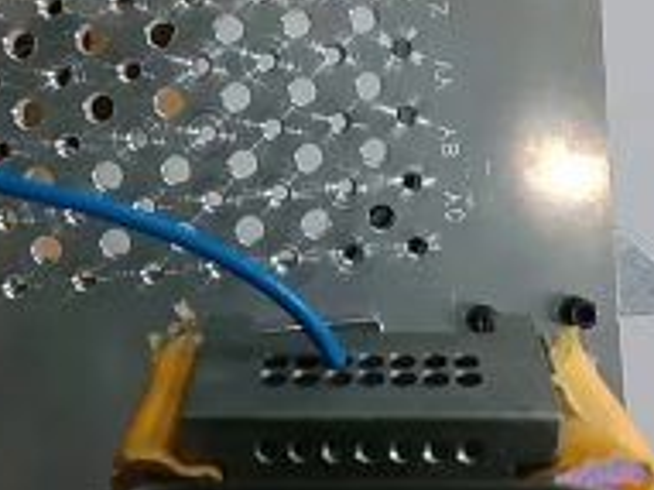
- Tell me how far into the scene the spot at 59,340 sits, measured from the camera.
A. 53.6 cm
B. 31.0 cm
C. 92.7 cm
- B
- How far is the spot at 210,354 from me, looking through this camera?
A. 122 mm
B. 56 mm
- A
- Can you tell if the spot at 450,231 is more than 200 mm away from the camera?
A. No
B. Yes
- B
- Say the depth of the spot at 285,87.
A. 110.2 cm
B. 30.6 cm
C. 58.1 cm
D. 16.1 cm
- B
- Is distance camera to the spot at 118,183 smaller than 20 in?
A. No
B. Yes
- B
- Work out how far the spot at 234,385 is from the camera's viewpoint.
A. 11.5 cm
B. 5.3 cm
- A
